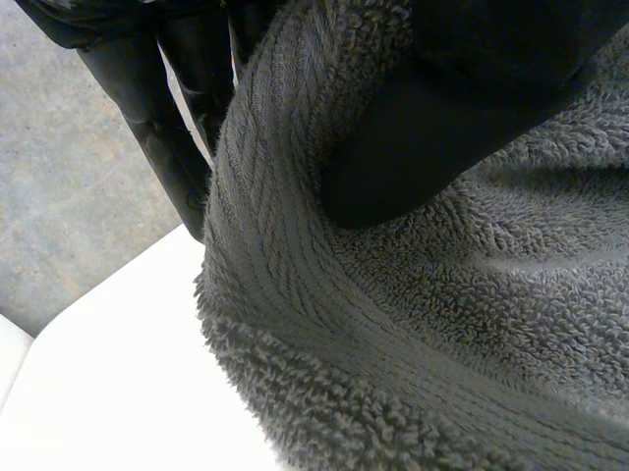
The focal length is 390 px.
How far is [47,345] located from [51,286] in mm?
98

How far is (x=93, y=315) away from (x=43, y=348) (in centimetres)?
7.5

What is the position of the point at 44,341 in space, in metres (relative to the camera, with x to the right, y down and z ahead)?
(-0.364, 0.139, 0.514)

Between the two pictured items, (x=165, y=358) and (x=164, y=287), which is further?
(x=164, y=287)

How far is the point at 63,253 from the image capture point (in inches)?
21.78

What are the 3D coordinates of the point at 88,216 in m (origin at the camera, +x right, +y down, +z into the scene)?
(-0.327, -0.032, 0.552)

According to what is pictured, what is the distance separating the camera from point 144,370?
36.2 centimetres

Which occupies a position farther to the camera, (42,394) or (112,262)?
(112,262)

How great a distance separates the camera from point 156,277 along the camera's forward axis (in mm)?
505

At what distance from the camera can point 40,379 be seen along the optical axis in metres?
0.439

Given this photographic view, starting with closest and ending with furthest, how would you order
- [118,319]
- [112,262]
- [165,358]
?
[165,358] < [118,319] < [112,262]

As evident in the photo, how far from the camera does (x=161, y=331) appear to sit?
1.321 ft

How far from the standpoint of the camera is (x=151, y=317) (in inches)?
17.06

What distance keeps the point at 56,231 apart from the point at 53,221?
15 mm

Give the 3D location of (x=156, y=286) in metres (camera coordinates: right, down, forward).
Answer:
(-0.201, 0.060, 0.488)

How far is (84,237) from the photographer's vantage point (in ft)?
1.830

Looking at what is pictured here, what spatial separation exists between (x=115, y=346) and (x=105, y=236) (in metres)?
0.214

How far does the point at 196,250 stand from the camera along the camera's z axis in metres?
0.514

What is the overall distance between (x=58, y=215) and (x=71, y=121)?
13.2cm

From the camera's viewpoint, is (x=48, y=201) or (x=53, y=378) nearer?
(x=53, y=378)

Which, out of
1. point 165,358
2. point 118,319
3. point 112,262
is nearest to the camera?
point 165,358

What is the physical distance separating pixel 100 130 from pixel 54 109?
2.24 inches

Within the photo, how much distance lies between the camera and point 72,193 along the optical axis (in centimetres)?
53.5
